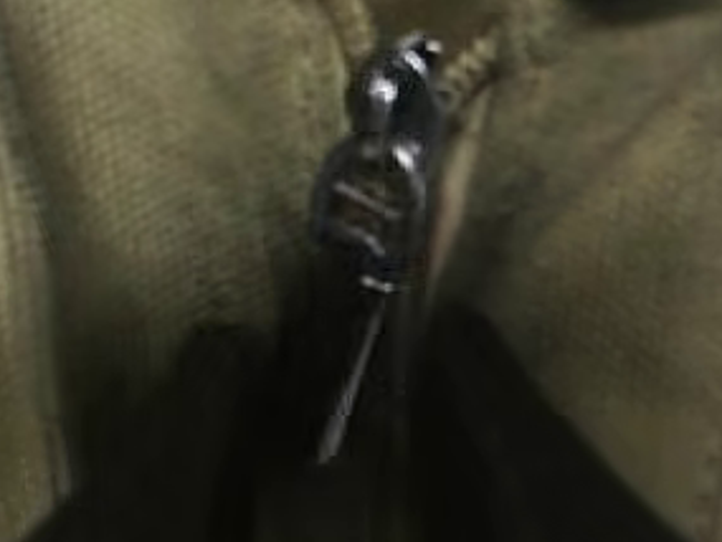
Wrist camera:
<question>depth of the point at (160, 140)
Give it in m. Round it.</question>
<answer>0.12 m</answer>
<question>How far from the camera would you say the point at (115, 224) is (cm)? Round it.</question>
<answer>12 cm</answer>
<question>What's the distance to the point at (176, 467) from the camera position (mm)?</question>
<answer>92 mm</answer>
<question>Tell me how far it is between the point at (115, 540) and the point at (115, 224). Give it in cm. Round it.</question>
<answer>4 cm</answer>
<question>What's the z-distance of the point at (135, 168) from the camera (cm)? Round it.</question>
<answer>11 cm</answer>
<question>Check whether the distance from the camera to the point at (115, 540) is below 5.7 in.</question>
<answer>yes</answer>
